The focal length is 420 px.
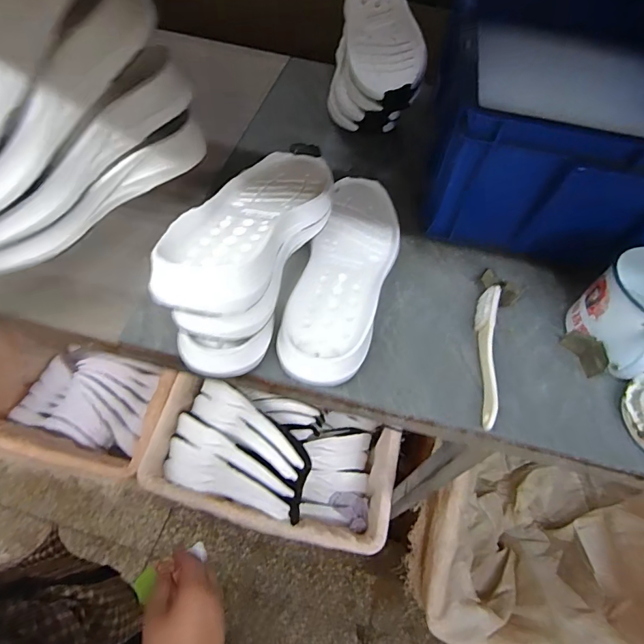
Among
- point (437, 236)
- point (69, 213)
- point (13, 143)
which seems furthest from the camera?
point (437, 236)

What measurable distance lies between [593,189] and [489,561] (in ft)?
2.638

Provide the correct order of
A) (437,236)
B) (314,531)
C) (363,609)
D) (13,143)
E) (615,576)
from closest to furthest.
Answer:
(13,143) < (437,236) < (314,531) < (615,576) < (363,609)

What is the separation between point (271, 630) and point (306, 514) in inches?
19.01

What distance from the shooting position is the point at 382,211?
0.523 m

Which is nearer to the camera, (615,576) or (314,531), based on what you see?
(314,531)

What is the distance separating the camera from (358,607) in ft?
3.630

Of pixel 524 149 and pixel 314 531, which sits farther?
pixel 314 531

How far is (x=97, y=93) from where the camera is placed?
0.356 meters

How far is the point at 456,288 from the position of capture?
0.494 metres

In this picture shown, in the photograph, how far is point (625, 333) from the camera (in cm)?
39.7

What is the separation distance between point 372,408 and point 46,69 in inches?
15.51

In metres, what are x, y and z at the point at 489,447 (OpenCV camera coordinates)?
(0.165, 0.123, 0.412)

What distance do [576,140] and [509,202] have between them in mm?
87

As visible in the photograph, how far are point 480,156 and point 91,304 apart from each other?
17.27 inches

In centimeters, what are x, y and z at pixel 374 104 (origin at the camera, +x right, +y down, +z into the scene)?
(7.4, -30.9, 59.3)

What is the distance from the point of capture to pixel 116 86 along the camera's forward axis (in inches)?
14.46

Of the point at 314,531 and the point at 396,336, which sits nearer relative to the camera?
the point at 396,336

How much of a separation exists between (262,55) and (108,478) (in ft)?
2.766

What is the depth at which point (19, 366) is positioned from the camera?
1.011 m

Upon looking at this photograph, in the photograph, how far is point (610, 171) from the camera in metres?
0.412

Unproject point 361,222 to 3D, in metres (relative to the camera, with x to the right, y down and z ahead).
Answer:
(0.049, -0.123, 0.518)

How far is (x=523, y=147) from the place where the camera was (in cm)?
41.9
